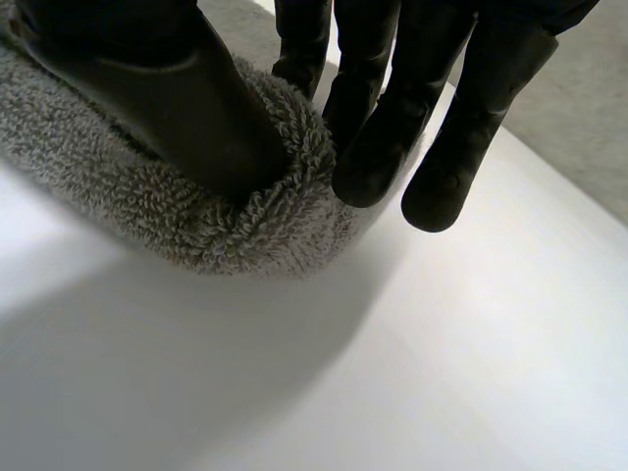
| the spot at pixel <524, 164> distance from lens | 497 millimetres |
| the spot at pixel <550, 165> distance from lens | 572 millimetres |
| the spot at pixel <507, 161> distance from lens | 467 millimetres |
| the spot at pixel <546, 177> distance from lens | 510 millimetres |
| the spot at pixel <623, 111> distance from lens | 509 millimetres |
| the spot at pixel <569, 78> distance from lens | 527 millimetres |
